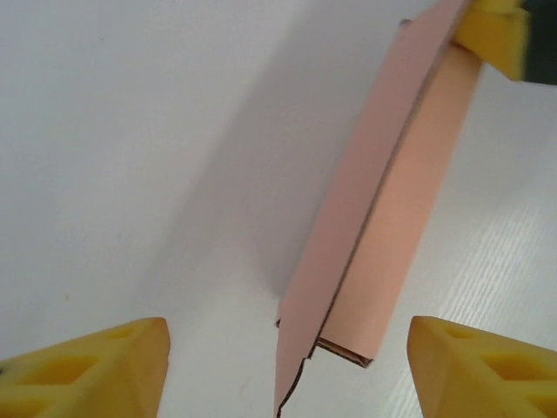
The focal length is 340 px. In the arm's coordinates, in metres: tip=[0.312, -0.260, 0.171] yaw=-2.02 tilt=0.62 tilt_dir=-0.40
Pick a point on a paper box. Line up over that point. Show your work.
Paper box: at (378, 219)
Spot straight below the gripper: (290, 292)
Error right in the picture ≈ 0.038 m
Error up in the picture ≈ 0.037 m
Picture right, in the arm's axes = (cos(yaw), sin(yaw)) = (cos(-2.02), sin(-2.02)) = (-0.434, -0.901)
Picture up, in the arm's axes = (-sin(yaw), cos(yaw)) = (0.901, -0.434)
Move = error right · picture right + error up · picture up = 0.038 · (-0.434, -0.901) + 0.037 · (0.901, -0.434) = (0.017, -0.050) m
Goal = tip + move = (0.312, -0.260) + (0.017, -0.050) = (0.329, -0.310) m
Length of the move = √(0.017² + (-0.050)²) = 0.053 m
Already lined up (within 0.02 m)? 0.053 ≥ 0.02, so no
